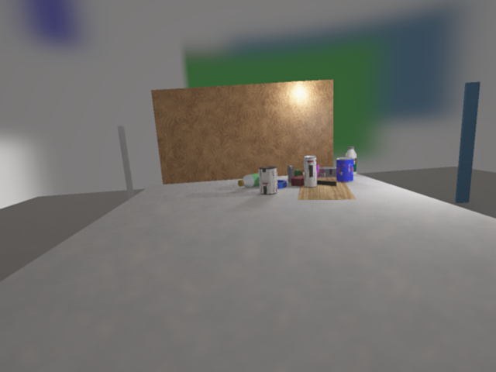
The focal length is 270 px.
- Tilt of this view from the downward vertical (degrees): 79 deg
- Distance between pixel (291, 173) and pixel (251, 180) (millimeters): 205 mm
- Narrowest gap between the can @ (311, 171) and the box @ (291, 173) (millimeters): 90 mm
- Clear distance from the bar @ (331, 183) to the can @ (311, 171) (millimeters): 29 mm
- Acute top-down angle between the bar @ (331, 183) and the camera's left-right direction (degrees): 43 deg
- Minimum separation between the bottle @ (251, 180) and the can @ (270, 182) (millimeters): 90 mm
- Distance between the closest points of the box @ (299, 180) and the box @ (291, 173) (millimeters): 14 mm
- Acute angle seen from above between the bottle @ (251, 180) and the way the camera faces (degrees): 52 deg
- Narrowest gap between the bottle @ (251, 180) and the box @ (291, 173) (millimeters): 110 mm
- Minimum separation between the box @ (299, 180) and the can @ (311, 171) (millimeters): 14 mm
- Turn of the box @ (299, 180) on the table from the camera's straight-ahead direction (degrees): 37 deg
